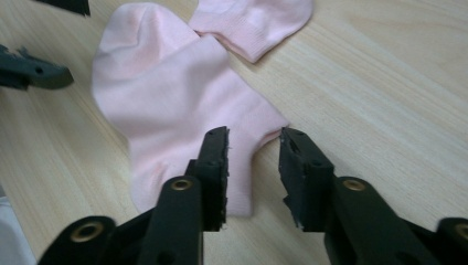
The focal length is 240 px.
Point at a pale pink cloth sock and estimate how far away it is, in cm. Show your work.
Pixel: (251, 24)
Edge pixels: (197, 31), (295, 31)
Apparent span = 295 − 197 = 98 px
Real span ≈ 7.1 cm
Distance = focal length × real span ÷ apparent span = 240 × 7.1 ÷ 98 = 17.4 cm
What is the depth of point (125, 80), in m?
0.164
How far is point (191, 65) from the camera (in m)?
0.153
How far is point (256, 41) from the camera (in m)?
0.162
